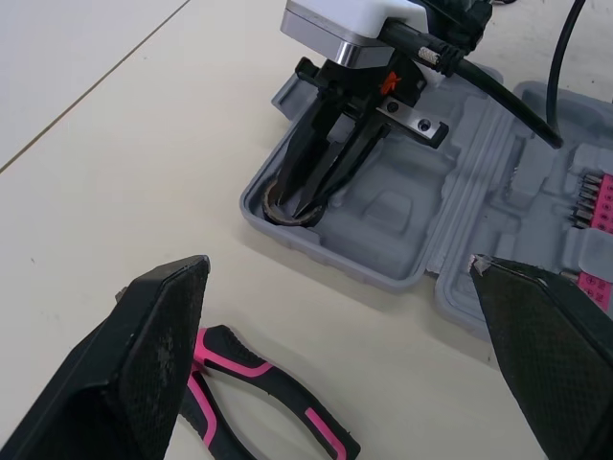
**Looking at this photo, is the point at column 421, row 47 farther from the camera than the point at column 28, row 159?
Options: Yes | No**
No

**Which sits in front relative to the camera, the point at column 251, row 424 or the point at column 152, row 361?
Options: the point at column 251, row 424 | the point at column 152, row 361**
the point at column 152, row 361

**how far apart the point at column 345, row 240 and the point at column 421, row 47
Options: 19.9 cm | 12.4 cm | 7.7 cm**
12.4 cm

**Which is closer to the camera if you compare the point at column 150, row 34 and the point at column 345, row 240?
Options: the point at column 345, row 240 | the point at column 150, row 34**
the point at column 345, row 240

